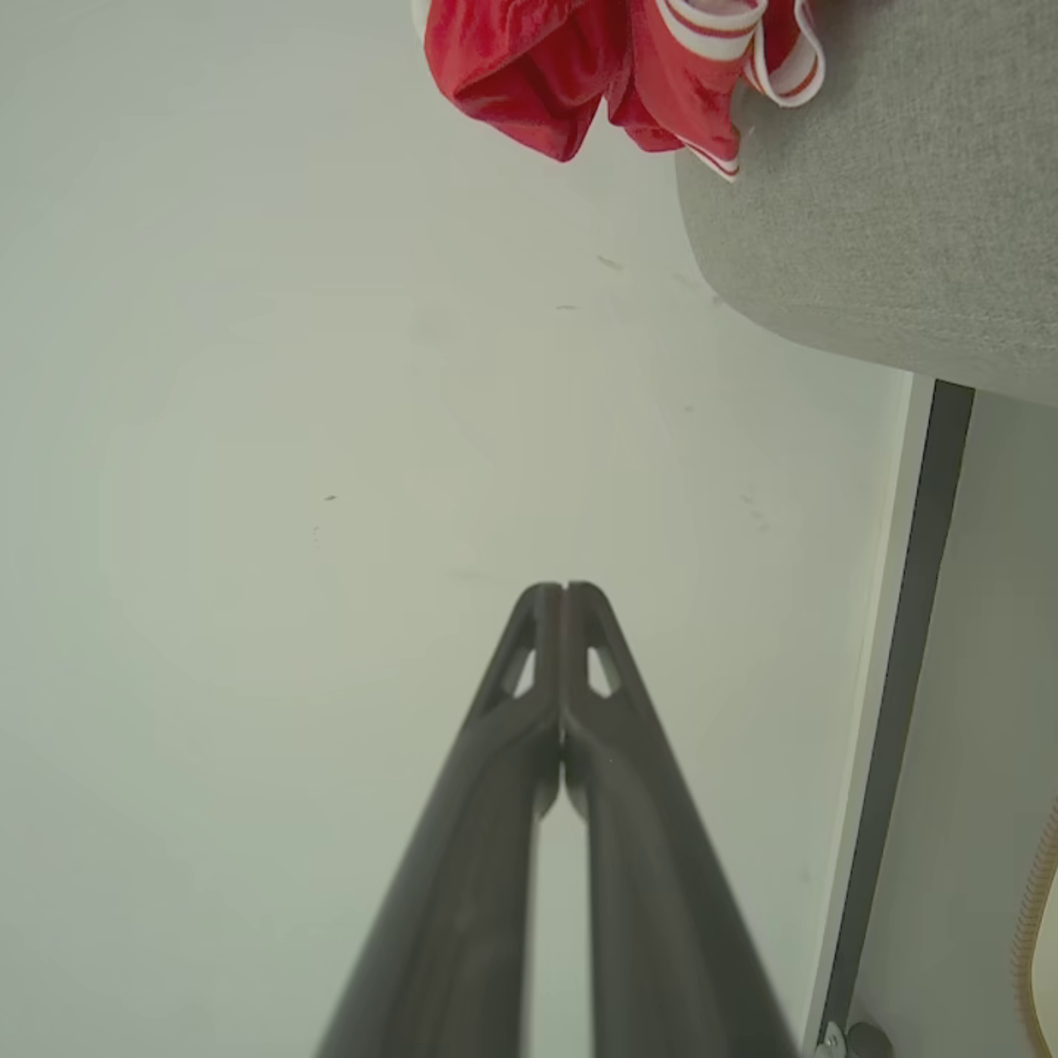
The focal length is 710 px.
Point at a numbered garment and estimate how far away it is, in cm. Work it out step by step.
Position in the image: (509, 71)
Edges: (440, 89), (819, 89)
Size in the image = 819 - 440 = 379 px
Physical size ~ 11.7 cm
Distance from the camera = focal length * physical size / size in the image = 710 * 11.7 / 379 = 21.9 cm
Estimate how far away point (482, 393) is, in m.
0.59
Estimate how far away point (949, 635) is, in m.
0.71
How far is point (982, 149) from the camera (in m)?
0.17
